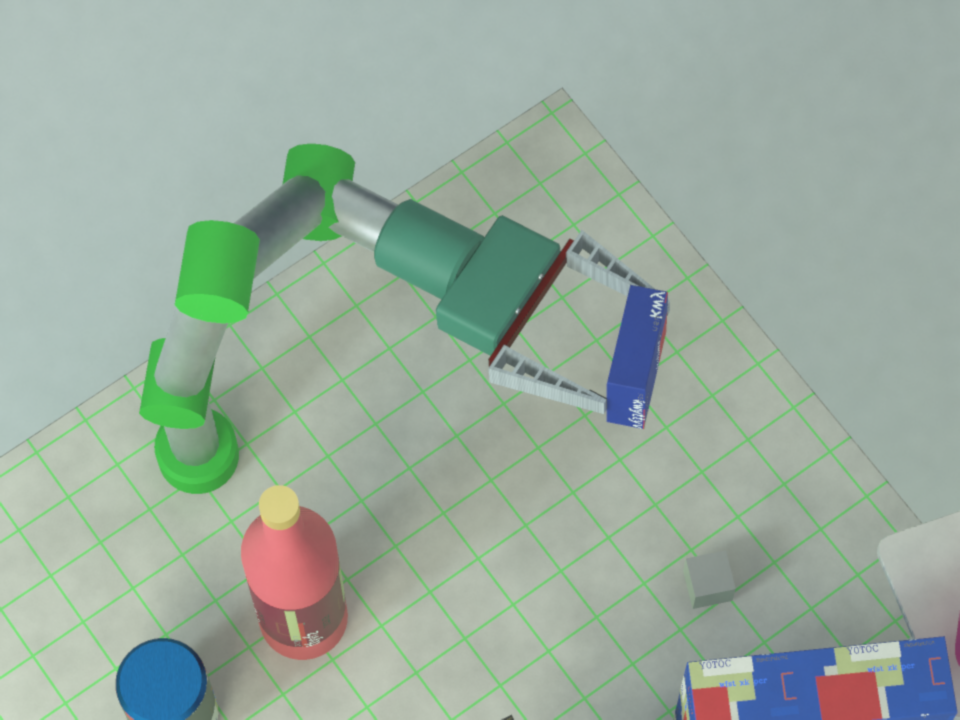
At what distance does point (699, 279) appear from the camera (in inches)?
98.67

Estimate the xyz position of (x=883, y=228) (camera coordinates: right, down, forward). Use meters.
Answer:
(0.493, -0.161, 3.429)

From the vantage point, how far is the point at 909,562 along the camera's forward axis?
2.23m

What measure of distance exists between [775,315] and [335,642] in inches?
45.55

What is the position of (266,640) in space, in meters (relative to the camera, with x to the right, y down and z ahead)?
(-0.181, 0.238, 2.378)

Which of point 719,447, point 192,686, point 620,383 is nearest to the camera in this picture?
point 620,383

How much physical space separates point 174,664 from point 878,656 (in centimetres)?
57.9

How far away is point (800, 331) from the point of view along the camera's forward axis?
3.38m

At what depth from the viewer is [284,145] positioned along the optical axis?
3.47 metres

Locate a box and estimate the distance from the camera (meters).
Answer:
(637,356), 2.072 meters

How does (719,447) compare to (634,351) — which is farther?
(719,447)

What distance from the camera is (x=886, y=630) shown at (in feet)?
7.83

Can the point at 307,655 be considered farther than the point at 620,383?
Yes

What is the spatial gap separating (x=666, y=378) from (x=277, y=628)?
424mm

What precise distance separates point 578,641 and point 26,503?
19.38 inches

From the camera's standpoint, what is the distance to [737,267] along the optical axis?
3410 mm

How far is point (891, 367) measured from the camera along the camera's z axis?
3362 mm

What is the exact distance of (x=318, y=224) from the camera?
2162 millimetres
